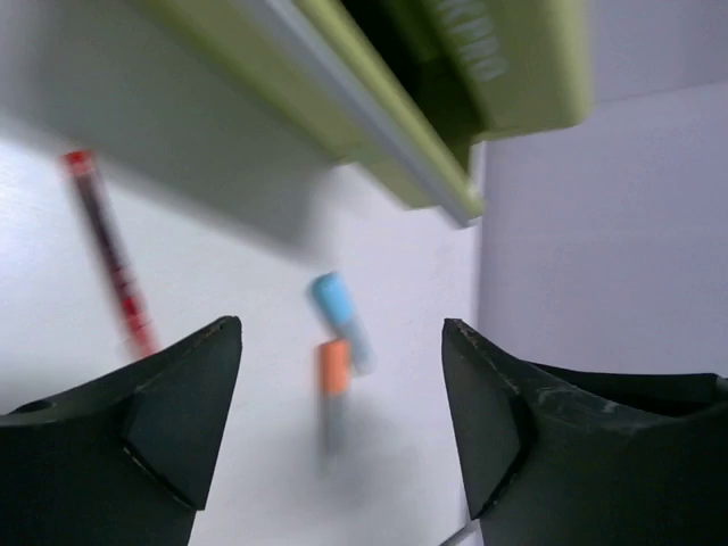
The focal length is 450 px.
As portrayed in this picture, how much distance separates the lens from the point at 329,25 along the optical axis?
15.5 centimetres

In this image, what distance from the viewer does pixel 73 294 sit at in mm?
215

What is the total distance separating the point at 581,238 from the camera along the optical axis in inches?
29.32

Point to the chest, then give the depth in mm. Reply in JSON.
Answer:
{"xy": [501, 68], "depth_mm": 259}

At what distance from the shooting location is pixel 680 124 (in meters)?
0.705

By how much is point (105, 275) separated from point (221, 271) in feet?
0.256

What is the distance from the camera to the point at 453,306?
0.686 meters

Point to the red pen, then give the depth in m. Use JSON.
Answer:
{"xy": [108, 256], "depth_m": 0.228}

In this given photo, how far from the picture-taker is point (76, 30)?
0.714 feet

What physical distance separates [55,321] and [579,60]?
31.7 centimetres

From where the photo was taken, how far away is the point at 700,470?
1.65 inches

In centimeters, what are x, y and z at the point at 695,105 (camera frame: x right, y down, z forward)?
(54.0, -27.3, 70.1)

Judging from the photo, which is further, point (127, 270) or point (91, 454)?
point (127, 270)

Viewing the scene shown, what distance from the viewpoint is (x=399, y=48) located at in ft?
0.954

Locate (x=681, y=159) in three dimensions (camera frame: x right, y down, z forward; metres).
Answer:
(0.513, -0.185, 0.693)

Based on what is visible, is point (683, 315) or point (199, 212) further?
point (683, 315)

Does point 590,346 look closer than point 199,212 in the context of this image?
No

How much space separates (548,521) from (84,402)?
0.080 meters

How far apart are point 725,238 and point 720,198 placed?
6.2 cm
